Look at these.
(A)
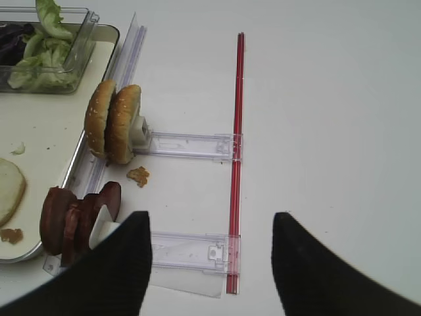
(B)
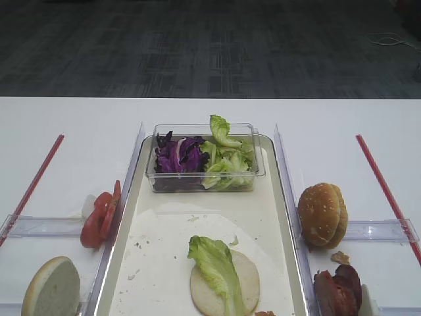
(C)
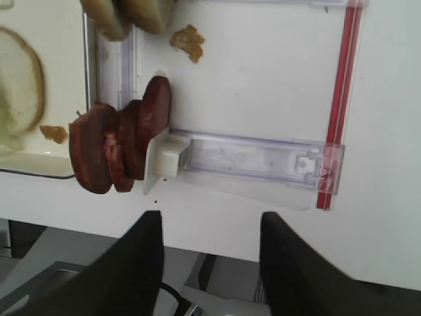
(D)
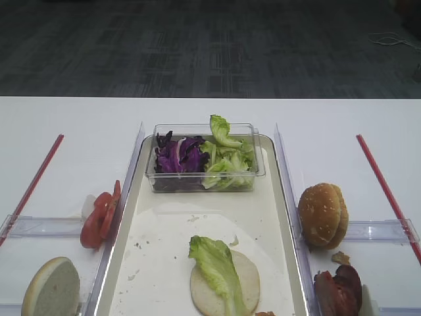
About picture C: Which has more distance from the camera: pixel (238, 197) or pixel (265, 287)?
pixel (238, 197)
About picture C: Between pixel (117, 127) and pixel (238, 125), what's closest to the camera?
pixel (117, 127)
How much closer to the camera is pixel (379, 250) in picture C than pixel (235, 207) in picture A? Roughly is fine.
102 mm
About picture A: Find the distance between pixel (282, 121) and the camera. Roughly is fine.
424 mm
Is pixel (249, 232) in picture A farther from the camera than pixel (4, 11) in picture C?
yes
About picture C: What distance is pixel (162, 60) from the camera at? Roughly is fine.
250 mm
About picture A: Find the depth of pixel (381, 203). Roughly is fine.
358 mm
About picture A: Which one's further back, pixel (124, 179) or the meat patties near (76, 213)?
pixel (124, 179)
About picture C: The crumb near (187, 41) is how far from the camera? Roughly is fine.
241 mm
